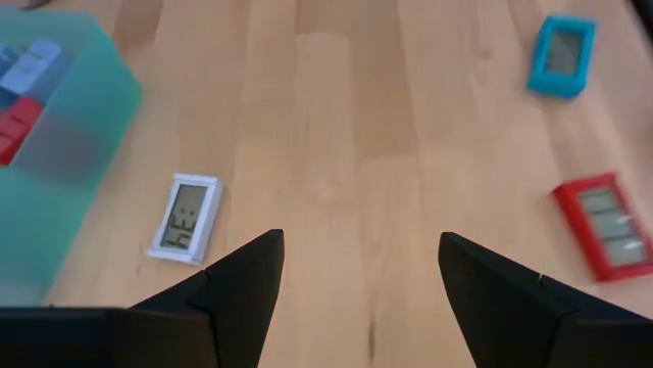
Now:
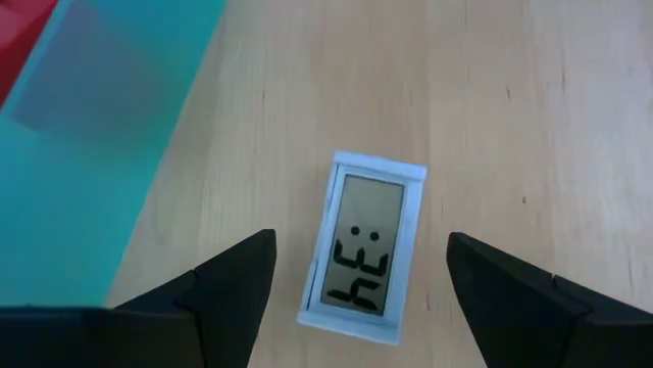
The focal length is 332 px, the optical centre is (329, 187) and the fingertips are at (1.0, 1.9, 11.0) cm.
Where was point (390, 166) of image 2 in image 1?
[201, 178]
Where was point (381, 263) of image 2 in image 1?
[192, 226]
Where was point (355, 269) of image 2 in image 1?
[180, 229]
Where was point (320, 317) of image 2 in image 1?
[158, 252]
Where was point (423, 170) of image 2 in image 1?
[216, 178]
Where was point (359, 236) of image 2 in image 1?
[185, 213]
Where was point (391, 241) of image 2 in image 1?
[198, 215]
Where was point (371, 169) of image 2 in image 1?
[192, 180]
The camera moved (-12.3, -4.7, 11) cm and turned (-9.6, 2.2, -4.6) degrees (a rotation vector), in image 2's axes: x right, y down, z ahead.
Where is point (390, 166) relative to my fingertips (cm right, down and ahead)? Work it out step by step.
Match in image 1: (201, 178)
Lens distortion: small
Corrected for the turn = (201, 178) rotated by (9.6, -2.2, 4.6) degrees = (187, 110)
Shift in x = 187 - 390 = -203 px
Pixels from centre = 187 - 329 = -142 px
Depth = (focal length * move right - pixels from centre * move ahead) / shift = (332 * (-12.3) - (-142) * 11) / (-203) = (-4083.6 - (-1562)) / (-203) = -2521.6 / (-203) = 12.4 cm
Right of the camera = (x - centre x) * depth / focal length = (390 - 329) * 12.4 / 332 = 2.3 cm
Down from the camera = (y - centre y) * depth / focal length = (166 - 187) * 12.4 / 332 = -0.8 cm
Offset = (right, down, depth) - fingertips = (2.3, -0.8, 12.4) - (1.0, 1.9, 11.0) = (1.3, -2.7, 1.4) cm
Between the fingers? no
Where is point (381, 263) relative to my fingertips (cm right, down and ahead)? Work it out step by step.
Match in image 1: (192, 226)
Lens distortion: small
Corrected for the turn = (192, 226) rotated by (9.6, -2.2, 4.6) degrees = (177, 159)
Shift in x = 177 - 381 = -204 px
Pixels from centre = 177 - 329 = -152 px
Depth = (focal length * move right - pixels from centre * move ahead) / shift = (332 * (-12.3) - (-152) * 11) / (-204) = (-4083.6 - (-1672)) / (-204) = -2411.6 / (-204) = 11.8 cm
Right of the camera = (x - centre x) * depth / focal length = (381 - 329) * 11.8 / 332 = 1.8 cm
Down from the camera = (y - centre y) * depth / focal length = (263 - 187) * 11.8 / 332 = 2.7 cm
Offset = (right, down, depth) - fingertips = (1.8, 2.7, 11.8) - (1.0, 1.9, 11.0) = (0.8, 0.8, 0.8) cm
Between the fingers? maybe
